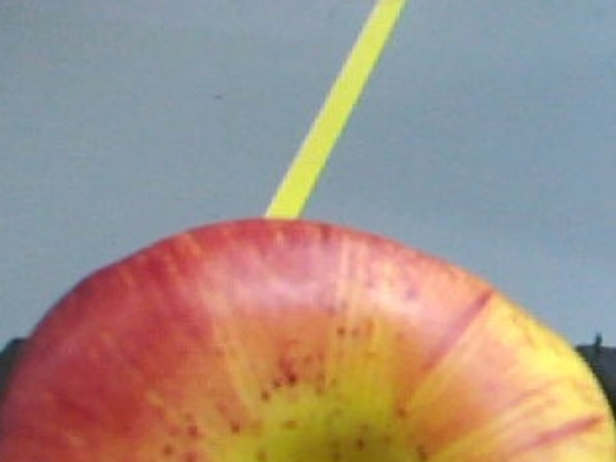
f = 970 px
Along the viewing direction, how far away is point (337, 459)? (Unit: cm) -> 9.6 cm
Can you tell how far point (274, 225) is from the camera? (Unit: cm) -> 10.5 cm
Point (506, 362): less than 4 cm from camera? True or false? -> false
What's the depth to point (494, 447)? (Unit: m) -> 0.094 m
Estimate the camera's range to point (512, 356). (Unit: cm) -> 9.8 cm
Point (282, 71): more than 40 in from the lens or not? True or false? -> true
